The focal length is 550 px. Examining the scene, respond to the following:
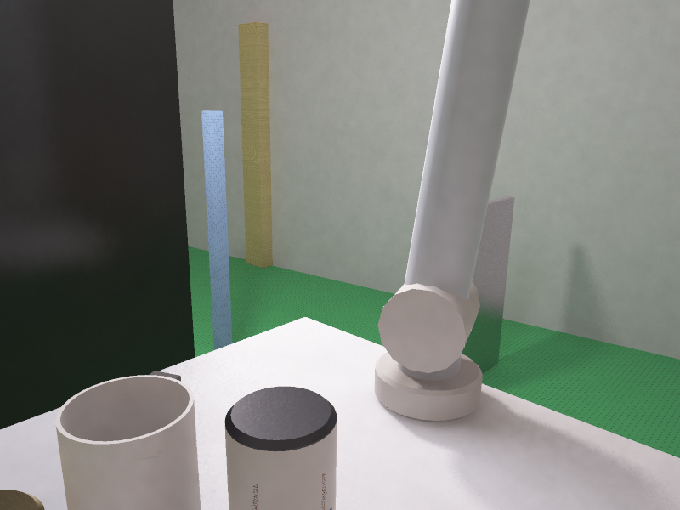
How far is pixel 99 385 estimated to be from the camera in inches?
16.29

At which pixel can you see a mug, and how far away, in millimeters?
(134,461), 351 millimeters

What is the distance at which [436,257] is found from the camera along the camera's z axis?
0.526m

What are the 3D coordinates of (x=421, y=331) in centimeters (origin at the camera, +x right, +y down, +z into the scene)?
(7.9, 7.4, 53.5)

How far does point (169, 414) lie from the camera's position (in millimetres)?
433

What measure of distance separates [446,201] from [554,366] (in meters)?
2.002

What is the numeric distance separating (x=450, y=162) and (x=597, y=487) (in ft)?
1.000

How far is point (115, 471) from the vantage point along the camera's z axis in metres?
0.349

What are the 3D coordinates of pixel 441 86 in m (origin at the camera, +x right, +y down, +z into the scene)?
(0.092, -0.154, 0.498)

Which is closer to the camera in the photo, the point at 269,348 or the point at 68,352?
the point at 269,348

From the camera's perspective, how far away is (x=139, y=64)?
0.895 metres

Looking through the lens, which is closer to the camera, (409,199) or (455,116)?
(455,116)

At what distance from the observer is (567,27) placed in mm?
2337

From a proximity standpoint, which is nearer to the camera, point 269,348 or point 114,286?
point 269,348

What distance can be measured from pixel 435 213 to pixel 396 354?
5.77 inches

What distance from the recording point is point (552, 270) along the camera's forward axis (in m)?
2.588

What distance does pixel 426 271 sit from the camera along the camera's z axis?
0.534 metres

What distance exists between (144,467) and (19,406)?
2.080 feet
